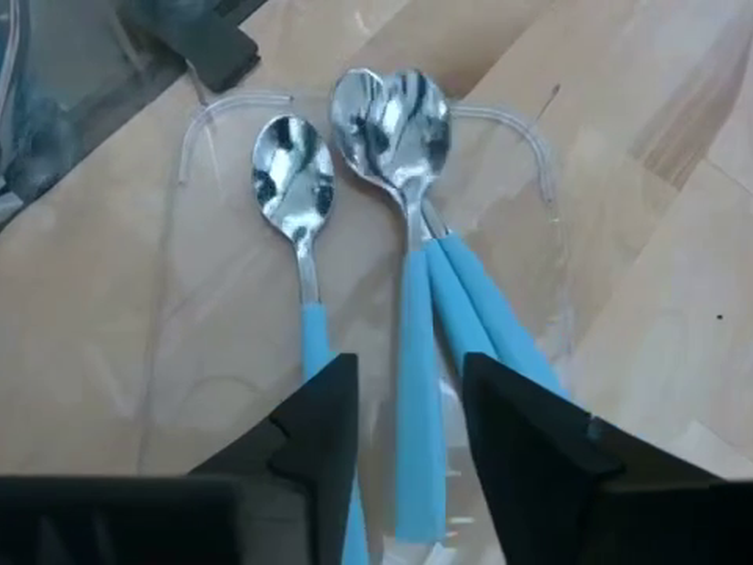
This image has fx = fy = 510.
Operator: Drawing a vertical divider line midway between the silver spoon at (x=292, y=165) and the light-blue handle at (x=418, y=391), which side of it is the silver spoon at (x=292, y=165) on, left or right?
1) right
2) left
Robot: 2)
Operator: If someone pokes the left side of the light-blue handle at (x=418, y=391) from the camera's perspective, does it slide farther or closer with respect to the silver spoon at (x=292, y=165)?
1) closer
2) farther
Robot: 2)
